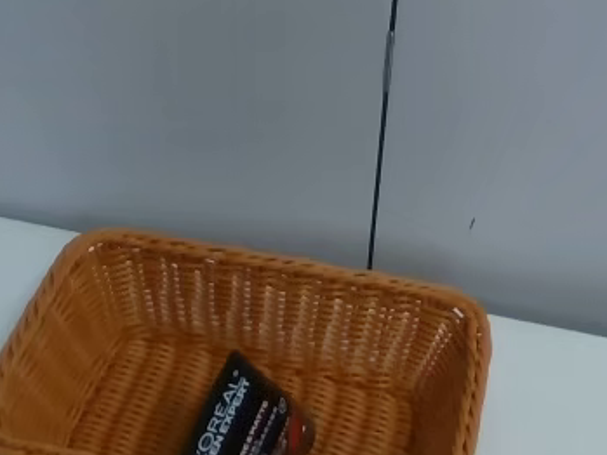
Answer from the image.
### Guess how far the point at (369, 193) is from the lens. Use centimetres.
77.2

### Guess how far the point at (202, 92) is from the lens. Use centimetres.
73.7

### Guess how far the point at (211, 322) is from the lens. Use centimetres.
73.4

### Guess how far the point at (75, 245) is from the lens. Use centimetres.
71.3

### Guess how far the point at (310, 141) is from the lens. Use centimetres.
74.7

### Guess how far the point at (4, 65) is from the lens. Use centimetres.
75.8

